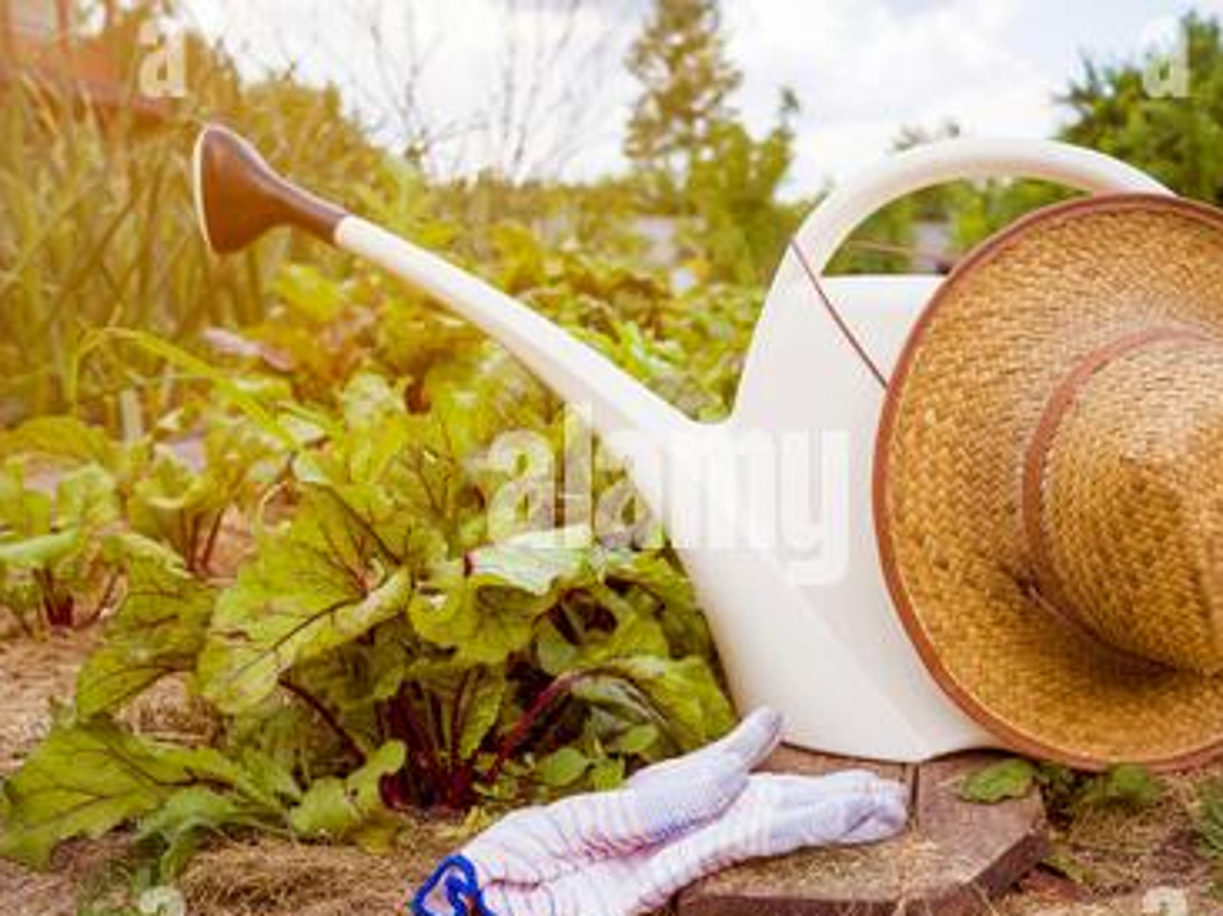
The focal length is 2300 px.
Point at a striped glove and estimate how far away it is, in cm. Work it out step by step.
Pixel: (649, 840)
Opposite edges: (416, 910), (897, 783)
Size in pixels = sqrt((897 - 416)^2 + (910 - 783)^2) = 497 px
Physical size: about 25.4 cm
Depth = focal length * physical size / size in pixels = 2300 * 25.4 / 497 = 117.5 cm
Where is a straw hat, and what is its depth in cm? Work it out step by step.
Pixel: (1131, 483)
Opposite edges: (1097, 763), (1164, 202)
Size in pixels = sqrt((1164 - 1097)^2 + (763 - 202)^2) = 565 px
Physical size: about 31.1 cm
Depth = focal length * physical size / size in pixels = 2300 * 31.1 / 565 = 126.6 cm
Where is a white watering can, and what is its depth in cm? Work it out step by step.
Pixel: (776, 402)
Opposite edges: (208, 128), (990, 737)
Size in pixels = sqrt((990 - 208)^2 + (737 - 128)^2) = 991 px
Physical size: about 56.9 cm
Depth = focal length * physical size / size in pixels = 2300 * 56.9 / 991 = 132.1 cm
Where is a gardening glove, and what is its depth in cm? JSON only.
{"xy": [680, 860], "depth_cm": 115.9}
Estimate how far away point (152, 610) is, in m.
1.279
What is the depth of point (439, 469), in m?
1.343
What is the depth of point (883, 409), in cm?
125.8
